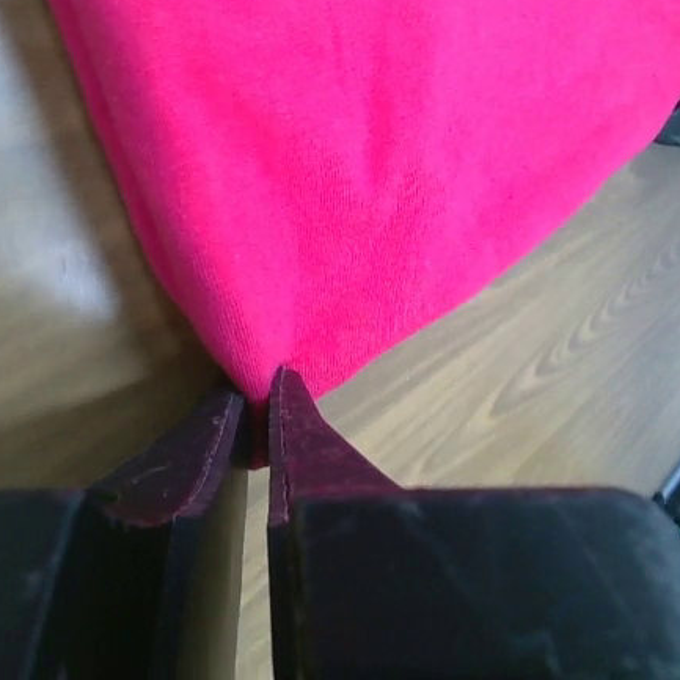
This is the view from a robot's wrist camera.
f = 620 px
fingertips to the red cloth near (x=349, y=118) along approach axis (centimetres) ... 3.7
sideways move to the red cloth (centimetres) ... right 2.0
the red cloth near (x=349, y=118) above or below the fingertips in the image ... above
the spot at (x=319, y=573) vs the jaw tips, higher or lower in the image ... lower
